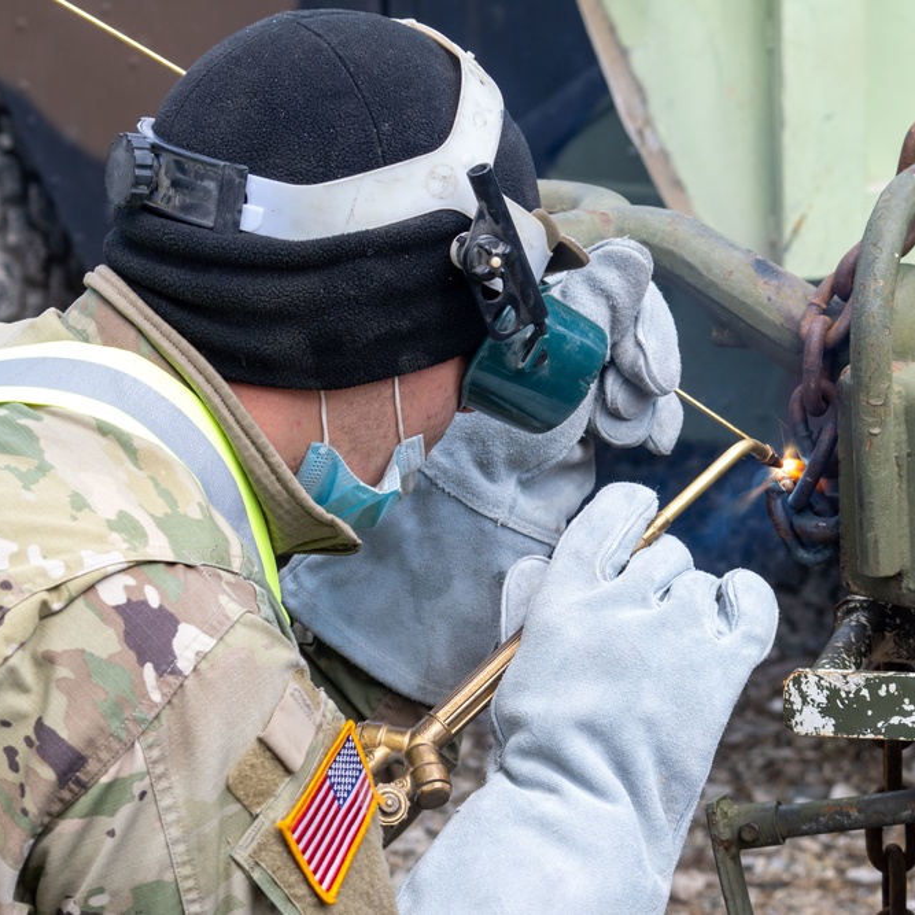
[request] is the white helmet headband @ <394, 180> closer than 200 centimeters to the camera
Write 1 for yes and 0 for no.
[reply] 1
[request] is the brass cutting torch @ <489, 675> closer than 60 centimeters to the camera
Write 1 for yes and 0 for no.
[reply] 0
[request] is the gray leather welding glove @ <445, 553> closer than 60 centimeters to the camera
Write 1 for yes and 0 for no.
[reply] 0
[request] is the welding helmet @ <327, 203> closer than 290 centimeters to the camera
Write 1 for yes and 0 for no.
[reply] 1
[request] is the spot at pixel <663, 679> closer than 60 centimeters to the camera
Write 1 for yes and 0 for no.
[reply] 0
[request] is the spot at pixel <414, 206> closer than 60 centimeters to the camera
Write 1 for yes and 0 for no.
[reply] 0
